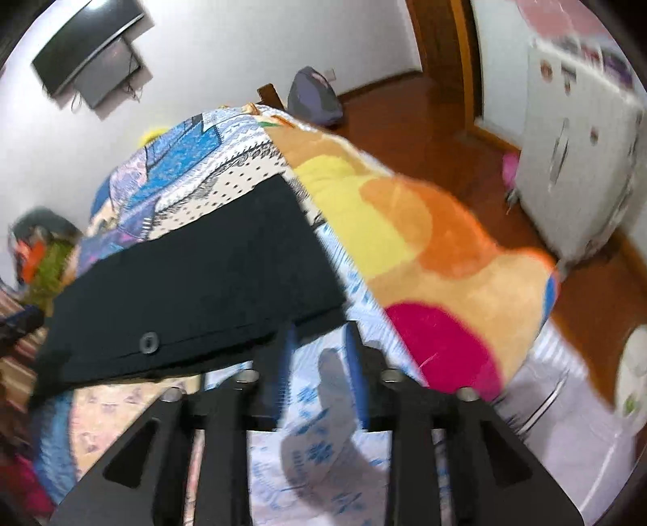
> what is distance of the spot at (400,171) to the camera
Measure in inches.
about 42.1 inches
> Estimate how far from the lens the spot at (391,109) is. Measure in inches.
about 55.1 inches
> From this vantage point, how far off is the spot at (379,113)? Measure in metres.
about 1.403 metres
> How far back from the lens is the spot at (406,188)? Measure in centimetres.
about 24.3 centimetres
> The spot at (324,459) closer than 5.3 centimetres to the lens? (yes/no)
no
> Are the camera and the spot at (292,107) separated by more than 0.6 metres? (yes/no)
yes
